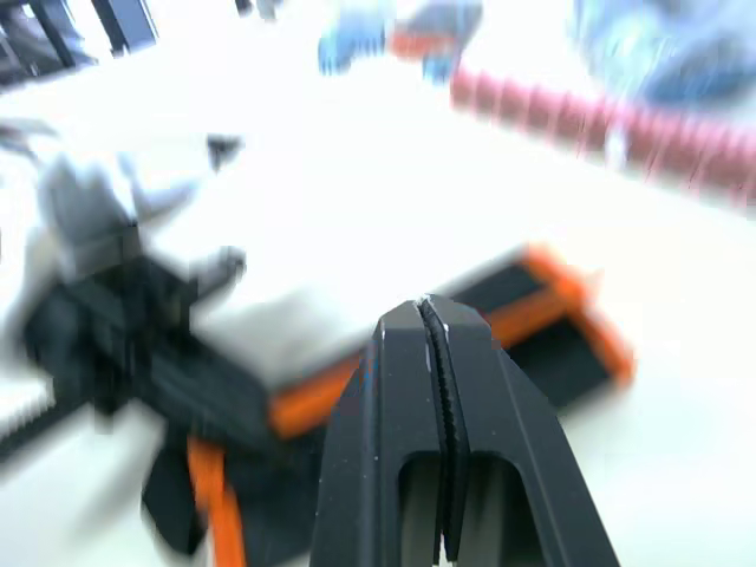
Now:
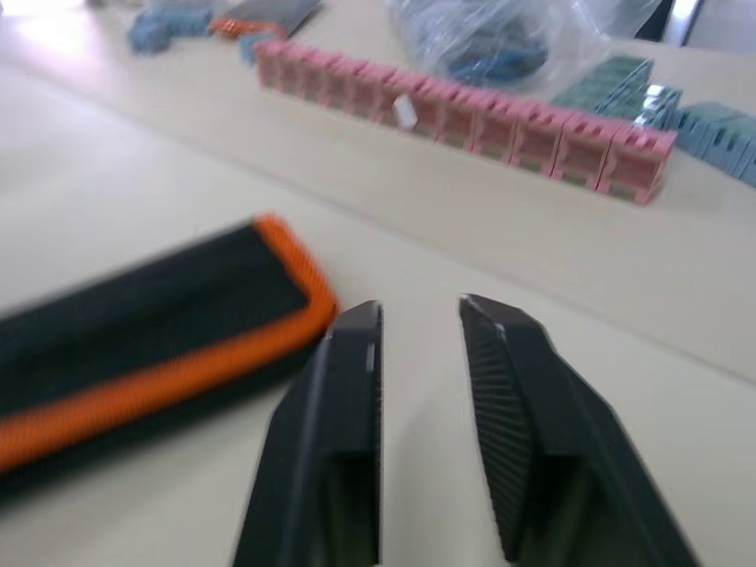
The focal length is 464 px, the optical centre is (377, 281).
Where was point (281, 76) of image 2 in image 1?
[478, 102]
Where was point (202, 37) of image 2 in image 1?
[379, 52]
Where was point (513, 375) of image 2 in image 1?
on the gripper
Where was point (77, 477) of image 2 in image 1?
hidden
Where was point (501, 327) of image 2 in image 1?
on the gripper
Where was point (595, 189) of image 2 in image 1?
out of view
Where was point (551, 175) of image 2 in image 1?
out of view
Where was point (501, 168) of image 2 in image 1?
[726, 210]
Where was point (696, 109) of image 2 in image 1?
out of view
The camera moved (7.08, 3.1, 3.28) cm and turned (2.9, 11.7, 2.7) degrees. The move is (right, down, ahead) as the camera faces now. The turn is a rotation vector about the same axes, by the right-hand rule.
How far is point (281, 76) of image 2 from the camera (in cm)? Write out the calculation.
Same point in image 1: (478, 102)
Lens distortion: small
Without the rotation = (478, 102) rotated by (-2.9, -11.7, -2.7) degrees = (373, 130)
Parallax in x = 373 - 281 = 92 px
Pixels from centre = 373 - 377 = -4 px
Depth = (focal length * move right - pixels from centre * move ahead) / parallax = (464 * 7.08 - (-4) * 3.28) / 92 = (3285.12 - (-13.12)) / 92 = 3298.24 / 92 = 35.9 cm
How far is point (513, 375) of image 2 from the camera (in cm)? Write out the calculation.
Same point in image 1: it moves with the camera, so can't triangulate
Estimated depth: about 6.7 cm
